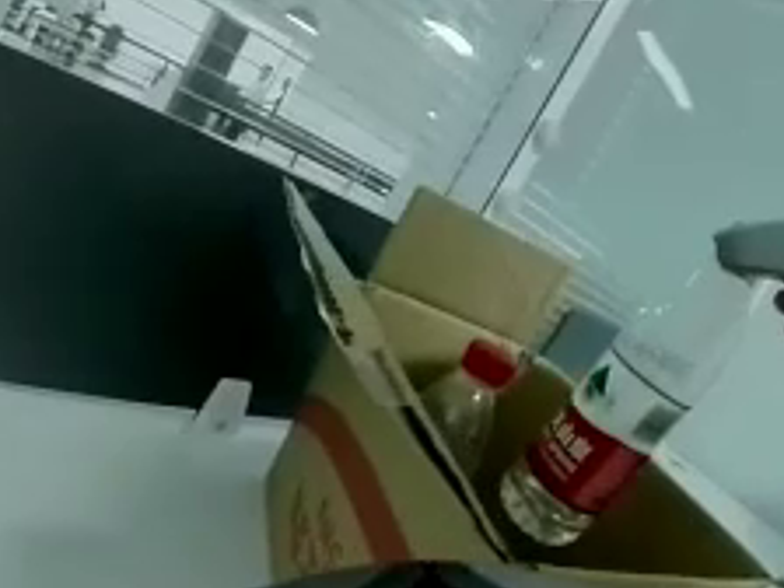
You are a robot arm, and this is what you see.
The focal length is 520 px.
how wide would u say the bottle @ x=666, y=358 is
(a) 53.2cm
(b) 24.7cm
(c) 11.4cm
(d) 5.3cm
d
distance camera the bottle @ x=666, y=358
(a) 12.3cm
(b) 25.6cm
b
